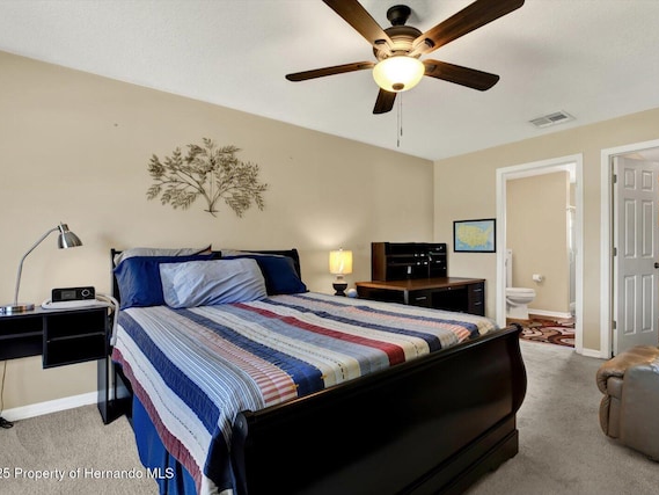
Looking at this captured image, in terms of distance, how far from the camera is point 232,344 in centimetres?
154

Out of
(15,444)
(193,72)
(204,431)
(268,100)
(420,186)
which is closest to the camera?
(204,431)

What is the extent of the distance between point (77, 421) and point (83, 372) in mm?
403

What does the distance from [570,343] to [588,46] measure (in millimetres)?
3325

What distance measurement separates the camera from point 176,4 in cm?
198

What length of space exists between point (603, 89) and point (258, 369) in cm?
360

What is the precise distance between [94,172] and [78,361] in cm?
141

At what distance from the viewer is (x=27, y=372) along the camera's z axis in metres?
2.53

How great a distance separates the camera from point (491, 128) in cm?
393

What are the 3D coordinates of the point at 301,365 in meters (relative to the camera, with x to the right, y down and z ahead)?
(-0.10, 0.42, 1.24)

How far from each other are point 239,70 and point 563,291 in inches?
227

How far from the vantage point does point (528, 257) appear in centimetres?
605

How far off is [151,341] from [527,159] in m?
4.48

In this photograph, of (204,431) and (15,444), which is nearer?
(204,431)

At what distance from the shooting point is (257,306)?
2.46 metres

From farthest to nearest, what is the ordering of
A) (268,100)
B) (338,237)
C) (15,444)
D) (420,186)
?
(420,186)
(338,237)
(268,100)
(15,444)

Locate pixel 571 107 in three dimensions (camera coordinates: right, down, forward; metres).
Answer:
(2.33, -1.35, 3.32)

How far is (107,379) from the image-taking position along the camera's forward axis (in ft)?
7.82

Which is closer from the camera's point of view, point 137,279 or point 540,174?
point 137,279

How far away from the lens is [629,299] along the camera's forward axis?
3.67 meters

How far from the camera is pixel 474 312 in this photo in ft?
14.9

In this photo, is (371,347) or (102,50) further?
(102,50)

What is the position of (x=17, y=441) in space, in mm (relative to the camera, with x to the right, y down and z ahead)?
(-1905, 1184, 2196)
